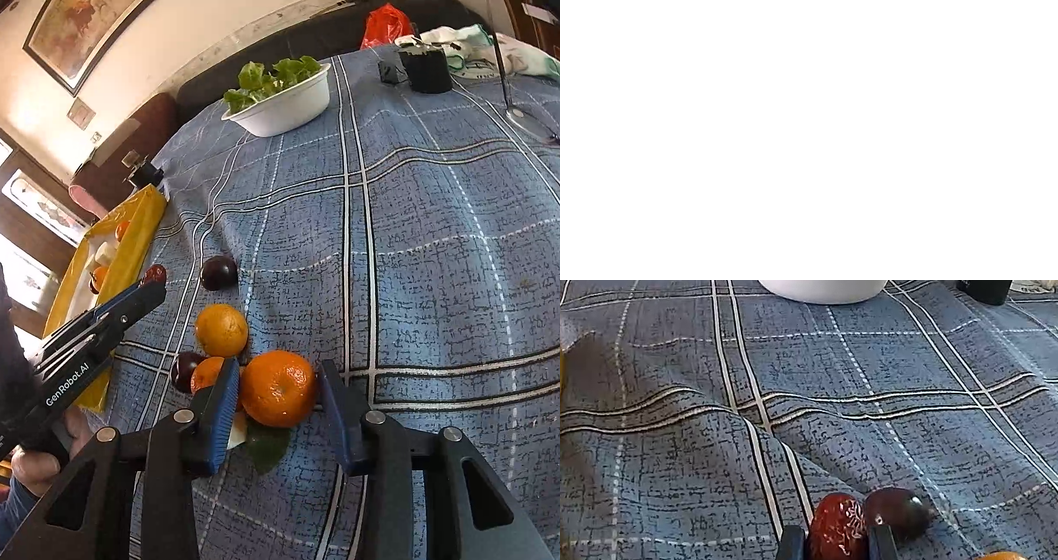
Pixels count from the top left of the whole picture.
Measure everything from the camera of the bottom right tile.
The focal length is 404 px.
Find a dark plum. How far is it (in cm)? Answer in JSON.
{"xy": [896, 512], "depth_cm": 16.2}
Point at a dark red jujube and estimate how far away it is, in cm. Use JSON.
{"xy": [837, 542], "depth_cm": 11.6}
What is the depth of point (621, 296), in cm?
28.7
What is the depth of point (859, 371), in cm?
25.4
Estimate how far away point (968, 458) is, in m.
0.212
